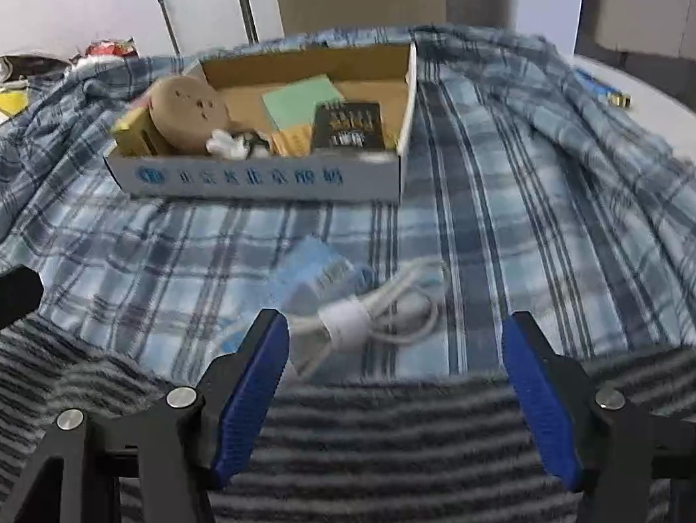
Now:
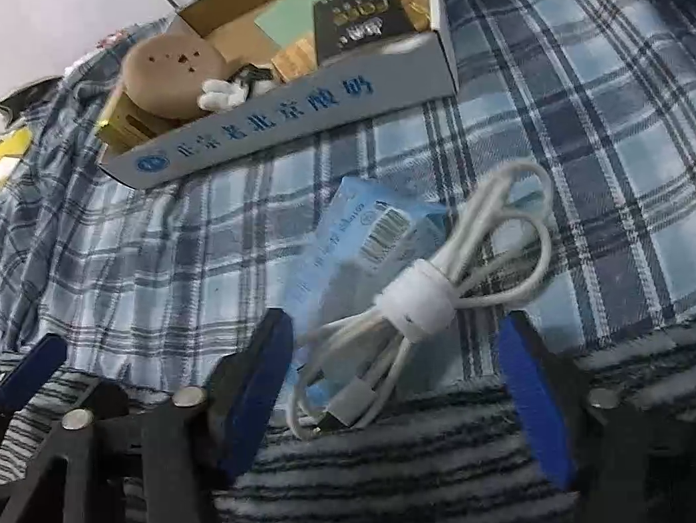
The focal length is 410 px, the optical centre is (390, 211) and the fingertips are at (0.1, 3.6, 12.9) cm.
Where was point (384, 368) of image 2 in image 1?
[306, 362]
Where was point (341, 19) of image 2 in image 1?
[336, 124]
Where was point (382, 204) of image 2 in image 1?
[334, 257]
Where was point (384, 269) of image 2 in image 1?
[325, 298]
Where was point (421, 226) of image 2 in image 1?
[356, 278]
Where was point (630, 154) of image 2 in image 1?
[509, 269]
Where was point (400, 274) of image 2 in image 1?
[339, 303]
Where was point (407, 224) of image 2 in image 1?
[349, 273]
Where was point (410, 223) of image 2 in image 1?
[351, 273]
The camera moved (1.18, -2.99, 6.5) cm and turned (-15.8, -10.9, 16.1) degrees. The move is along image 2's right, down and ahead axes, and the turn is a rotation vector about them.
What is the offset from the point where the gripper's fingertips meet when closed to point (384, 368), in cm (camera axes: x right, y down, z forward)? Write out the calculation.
Same point in image 1: (306, 362)
Lens distortion: small
With the camera's turn undone = (306, 362) rotated by (15.8, 10.9, -16.1) degrees = (414, 248)
Disparity in y = 248 - 368 = -120 px
Pixels from centre = 248 - 211 = 37 px
Depth = (focal length * move down - pixels from centre * move ahead) / disparity = (410 * (-2.99) - 37 * 6.5) / (-120) = (-1225.9 - 240.5) / (-120) = -1466.4 / (-120) = 12.2 cm
Right of the camera: about -0.2 cm
Down from the camera: about 4.9 cm
Offset = (right, down, depth) - fingertips = (-0.2, 4.9, 12.2) - (0.1, 3.6, 12.9) = (-0.3, 1.3, -0.7) cm
Would closing now pinch that exact spot? maybe
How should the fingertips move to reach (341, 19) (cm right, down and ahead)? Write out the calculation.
Same point in image 1: (336, 124)
Lens distortion: large, but it has little effect on this depth
With the camera's turn undone = (336, 124) rotated by (15.8, 10.9, -16.1) degrees = (372, 8)
Disparity in x = 372 - 341 = 31 px
Pixels from centre = 372 - 390 = -18 px
Depth = (focal length * move right - pixels from centre * move ahead) / disparity = (410 * 1.18 - (-18) * 6.5) / 31 = (483.8 - (-117)) / 31 = 600.8 / 31 = 19.4 cm
Right of the camera: about -2.5 cm
Down from the camera: about -9.9 cm
Offset = (right, down, depth) - fingertips = (-2.5, -9.9, 19.4) - (0.1, 3.6, 12.9) = (-2.6, -13.5, 6.5) cm
Would closing now pinch that exact spot? no
